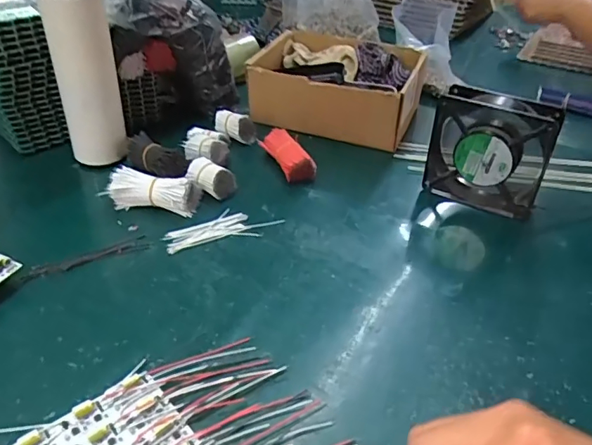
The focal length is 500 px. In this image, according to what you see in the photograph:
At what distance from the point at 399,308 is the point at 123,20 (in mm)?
441

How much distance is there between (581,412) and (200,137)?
1.580 ft

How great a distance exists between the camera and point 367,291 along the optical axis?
445mm

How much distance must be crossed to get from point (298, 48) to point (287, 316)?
45.2cm

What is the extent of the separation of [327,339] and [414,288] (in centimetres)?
10.4

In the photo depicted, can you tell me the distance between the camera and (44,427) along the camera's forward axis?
1.084 ft

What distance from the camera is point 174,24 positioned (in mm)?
594

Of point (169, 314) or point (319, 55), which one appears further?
point (319, 55)

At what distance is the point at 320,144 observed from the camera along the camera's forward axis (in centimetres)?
66.3

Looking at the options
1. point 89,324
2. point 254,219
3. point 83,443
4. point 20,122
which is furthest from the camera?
point 20,122

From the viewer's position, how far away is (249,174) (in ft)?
1.951

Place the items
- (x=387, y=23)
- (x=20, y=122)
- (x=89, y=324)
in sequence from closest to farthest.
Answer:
(x=89, y=324) < (x=20, y=122) < (x=387, y=23)

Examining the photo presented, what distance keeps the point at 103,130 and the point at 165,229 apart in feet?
0.508

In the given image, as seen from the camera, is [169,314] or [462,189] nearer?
[169,314]

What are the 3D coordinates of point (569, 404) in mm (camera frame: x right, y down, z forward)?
(200, 132, 364)

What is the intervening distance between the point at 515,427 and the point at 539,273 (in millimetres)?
296

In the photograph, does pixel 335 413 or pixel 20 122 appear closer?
pixel 335 413

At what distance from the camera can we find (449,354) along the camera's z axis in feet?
1.300

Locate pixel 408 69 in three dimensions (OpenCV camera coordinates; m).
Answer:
(0.164, -0.222, 0.724)

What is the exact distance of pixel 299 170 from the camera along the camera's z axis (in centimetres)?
57.8

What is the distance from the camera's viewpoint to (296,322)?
41.8 cm

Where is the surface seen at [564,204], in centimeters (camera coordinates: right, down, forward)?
(30.9, -2.1, 57.3)

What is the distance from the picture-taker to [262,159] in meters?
0.627
